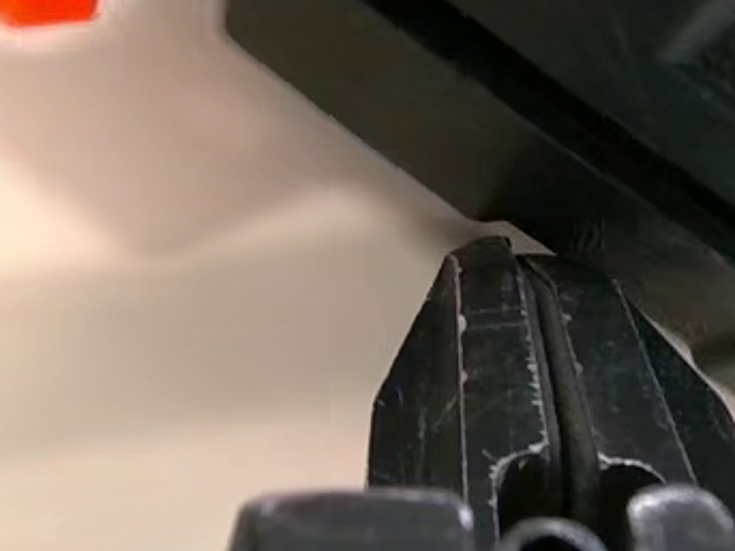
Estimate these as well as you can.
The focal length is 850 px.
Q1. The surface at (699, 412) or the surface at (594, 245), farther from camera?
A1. The surface at (594, 245).

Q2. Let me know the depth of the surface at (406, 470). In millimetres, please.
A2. 61mm.

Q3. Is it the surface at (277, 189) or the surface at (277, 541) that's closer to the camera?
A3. The surface at (277, 541).

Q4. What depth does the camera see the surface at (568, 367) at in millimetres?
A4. 66mm.

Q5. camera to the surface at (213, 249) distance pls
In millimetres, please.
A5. 99mm.

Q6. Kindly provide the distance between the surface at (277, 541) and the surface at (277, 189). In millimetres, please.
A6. 57mm.

